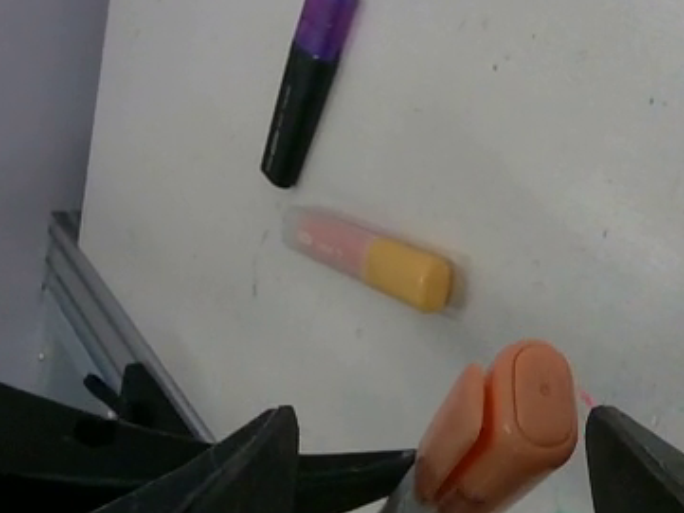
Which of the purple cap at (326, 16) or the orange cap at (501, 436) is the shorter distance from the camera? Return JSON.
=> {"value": "orange cap"}
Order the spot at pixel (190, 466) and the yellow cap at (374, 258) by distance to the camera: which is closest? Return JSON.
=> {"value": "spot at pixel (190, 466)"}
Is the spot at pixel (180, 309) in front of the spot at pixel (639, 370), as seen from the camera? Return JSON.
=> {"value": false}
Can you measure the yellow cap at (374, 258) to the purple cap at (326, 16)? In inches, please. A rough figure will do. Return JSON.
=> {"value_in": 5}
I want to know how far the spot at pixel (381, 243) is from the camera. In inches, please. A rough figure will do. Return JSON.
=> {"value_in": 13}
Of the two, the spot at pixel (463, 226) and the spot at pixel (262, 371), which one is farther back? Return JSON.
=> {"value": "spot at pixel (262, 371)"}
